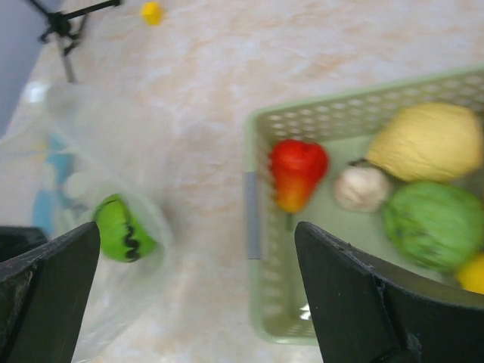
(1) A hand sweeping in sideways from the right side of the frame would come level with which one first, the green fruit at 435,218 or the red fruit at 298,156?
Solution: The green fruit.
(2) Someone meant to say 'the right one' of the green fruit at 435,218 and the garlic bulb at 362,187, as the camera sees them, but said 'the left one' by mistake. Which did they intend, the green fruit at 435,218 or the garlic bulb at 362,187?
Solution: The green fruit.
